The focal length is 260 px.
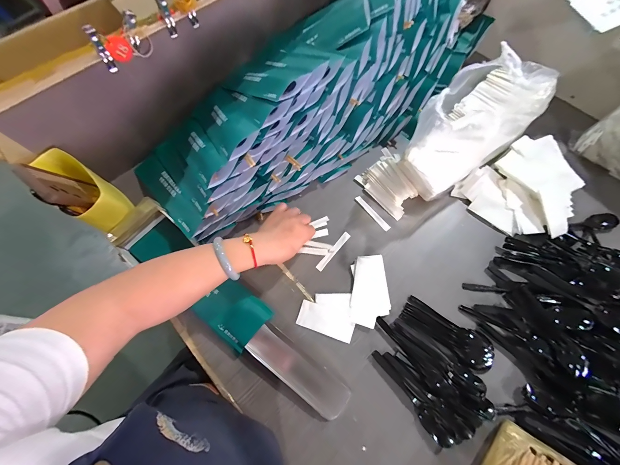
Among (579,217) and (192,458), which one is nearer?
(192,458)

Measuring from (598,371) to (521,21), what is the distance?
0.723 metres

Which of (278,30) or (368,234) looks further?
(278,30)

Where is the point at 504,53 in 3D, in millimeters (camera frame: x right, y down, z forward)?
(322, -296, 430)

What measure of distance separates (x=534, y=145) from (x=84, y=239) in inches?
71.73

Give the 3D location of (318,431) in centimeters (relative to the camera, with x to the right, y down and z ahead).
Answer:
(1.3, 30.6, 40.0)

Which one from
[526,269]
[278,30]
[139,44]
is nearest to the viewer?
[139,44]

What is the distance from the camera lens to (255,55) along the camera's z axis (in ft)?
1.882

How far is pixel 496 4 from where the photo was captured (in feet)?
1.948

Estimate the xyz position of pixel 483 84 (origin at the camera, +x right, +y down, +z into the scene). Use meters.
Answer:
(0.334, -0.285, 0.499)

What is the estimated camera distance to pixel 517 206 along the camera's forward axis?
1.644 feet

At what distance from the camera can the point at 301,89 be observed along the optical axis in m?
0.402

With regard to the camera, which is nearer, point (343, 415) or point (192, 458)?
point (192, 458)

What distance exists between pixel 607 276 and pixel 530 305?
13.2 cm

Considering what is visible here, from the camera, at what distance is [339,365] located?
43.4cm

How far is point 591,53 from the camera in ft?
1.772

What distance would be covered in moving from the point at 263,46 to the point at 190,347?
2.054 feet

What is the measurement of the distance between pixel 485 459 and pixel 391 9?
0.693 m

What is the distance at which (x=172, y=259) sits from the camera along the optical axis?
34.4cm

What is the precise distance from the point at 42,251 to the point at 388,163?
1.679 metres

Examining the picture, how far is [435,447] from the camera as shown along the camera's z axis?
0.391m

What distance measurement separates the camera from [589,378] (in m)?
0.398

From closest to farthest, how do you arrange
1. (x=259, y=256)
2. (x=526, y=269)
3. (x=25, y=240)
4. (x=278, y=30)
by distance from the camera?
(x=259, y=256), (x=526, y=269), (x=278, y=30), (x=25, y=240)
